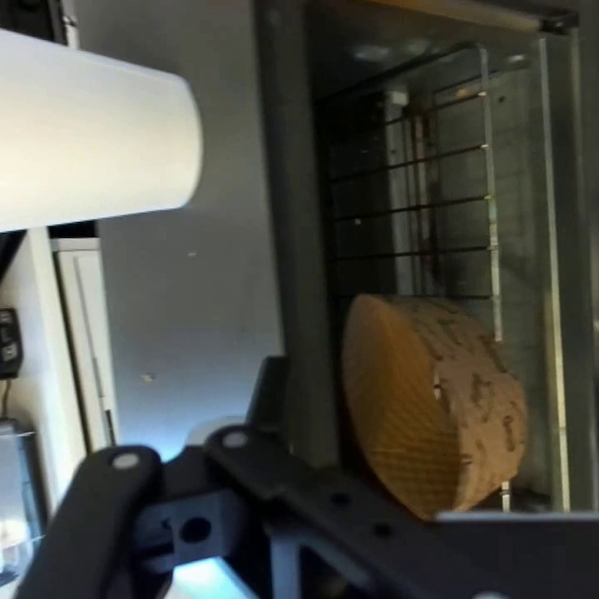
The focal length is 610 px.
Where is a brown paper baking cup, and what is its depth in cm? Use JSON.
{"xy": [433, 389], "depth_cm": 25.1}
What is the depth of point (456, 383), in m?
0.253
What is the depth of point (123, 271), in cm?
32.1
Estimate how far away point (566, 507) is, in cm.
33.0
